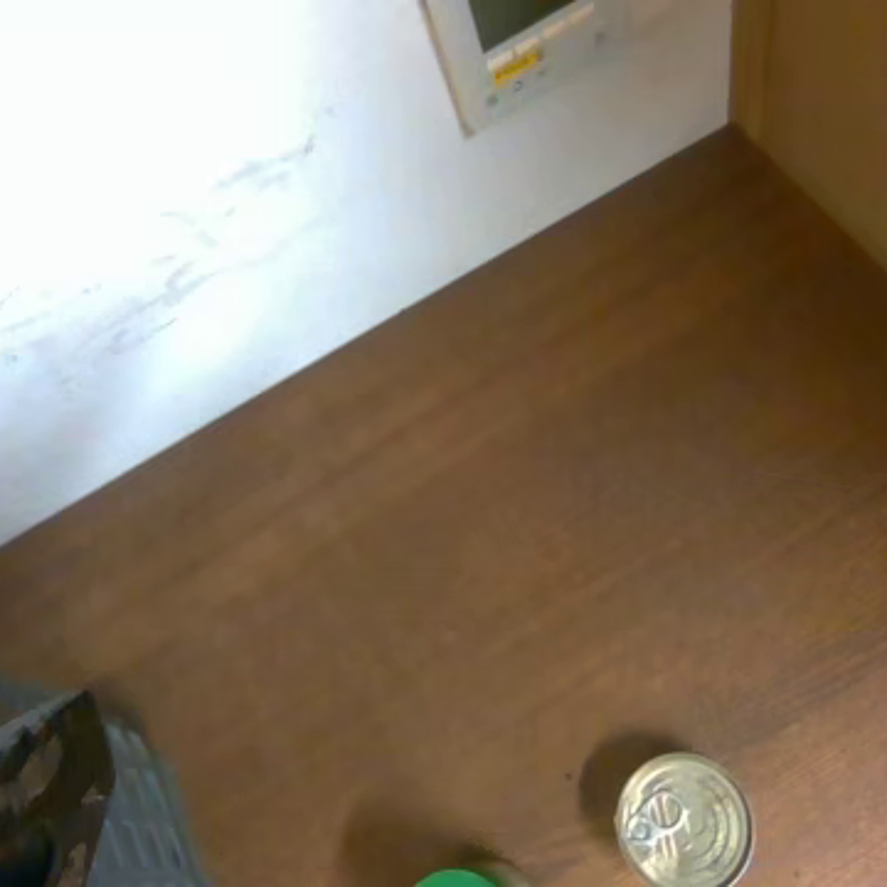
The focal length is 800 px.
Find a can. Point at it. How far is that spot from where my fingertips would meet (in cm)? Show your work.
Where the fingertips would meet: pixel (525, 734), depth ≈ 9.5 cm
Can: pixel (686, 816), depth ≈ 44.3 cm
Ahead = object depth - fingertip depth = 44.3 - 9.5 = 34.8 cm
Right of the fingertips ≈ 8.9 cm
Down from the fingertips ≈ 17.4 cm
Total distance = √(ahead² + right² + down²) = √(34.8² + 8.9² + 17.4²) = 39.9 cm
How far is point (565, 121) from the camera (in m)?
0.596
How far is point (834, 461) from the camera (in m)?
0.547
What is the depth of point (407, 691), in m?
0.532
